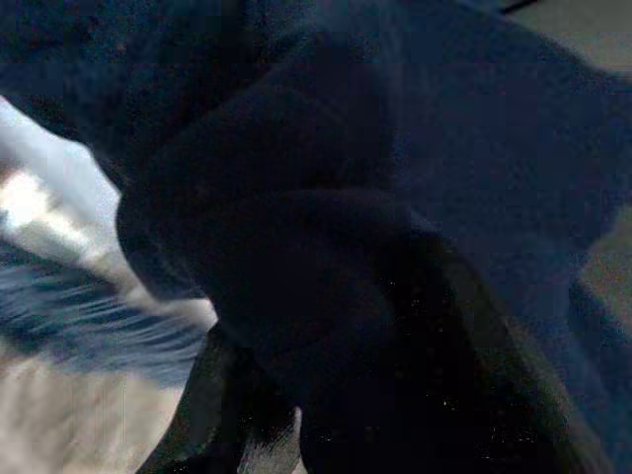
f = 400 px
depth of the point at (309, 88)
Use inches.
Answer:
around 3.0 in
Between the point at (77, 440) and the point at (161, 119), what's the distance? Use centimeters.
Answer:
around 108.5 cm
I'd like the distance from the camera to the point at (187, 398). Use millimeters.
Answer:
around 63 mm
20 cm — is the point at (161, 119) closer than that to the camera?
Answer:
yes
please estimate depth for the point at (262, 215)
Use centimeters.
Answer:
around 6.6 cm
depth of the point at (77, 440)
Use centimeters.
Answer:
around 89.4 cm
